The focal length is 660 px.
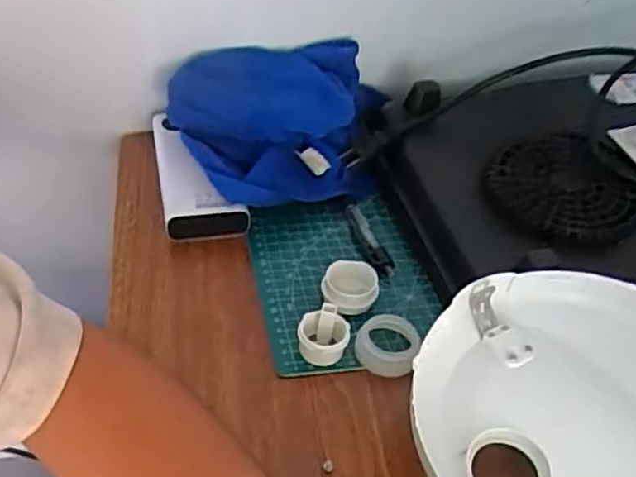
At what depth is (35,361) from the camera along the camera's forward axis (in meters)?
0.305

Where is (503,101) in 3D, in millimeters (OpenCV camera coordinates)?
(156, -114, 591)

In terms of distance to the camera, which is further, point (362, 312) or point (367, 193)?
point (367, 193)

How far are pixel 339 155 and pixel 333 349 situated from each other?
0.201m

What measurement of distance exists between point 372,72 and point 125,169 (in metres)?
0.369

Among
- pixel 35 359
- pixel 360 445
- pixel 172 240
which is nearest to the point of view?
pixel 35 359

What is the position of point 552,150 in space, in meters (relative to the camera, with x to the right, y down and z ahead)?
(0.188, -0.068, 0.560)

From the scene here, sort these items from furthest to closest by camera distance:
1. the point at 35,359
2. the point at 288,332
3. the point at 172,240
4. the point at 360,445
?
the point at 172,240, the point at 288,332, the point at 360,445, the point at 35,359

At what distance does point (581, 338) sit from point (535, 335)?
0.090 feet

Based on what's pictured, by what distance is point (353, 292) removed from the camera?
481 millimetres

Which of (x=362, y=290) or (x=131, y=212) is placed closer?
(x=362, y=290)

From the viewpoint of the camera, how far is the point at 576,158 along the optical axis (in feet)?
1.815

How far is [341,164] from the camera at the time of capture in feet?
1.871

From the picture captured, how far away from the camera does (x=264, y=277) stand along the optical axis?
509 millimetres

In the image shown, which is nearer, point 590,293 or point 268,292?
point 590,293

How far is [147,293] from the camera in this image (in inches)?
19.09

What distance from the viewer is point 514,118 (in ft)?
1.951

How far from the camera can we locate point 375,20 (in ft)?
2.399

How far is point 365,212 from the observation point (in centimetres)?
56.9

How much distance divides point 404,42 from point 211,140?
314mm

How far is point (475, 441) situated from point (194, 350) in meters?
0.198

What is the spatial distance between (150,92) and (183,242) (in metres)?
0.184

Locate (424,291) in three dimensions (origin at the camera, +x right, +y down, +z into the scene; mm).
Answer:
(82, 43, 515)
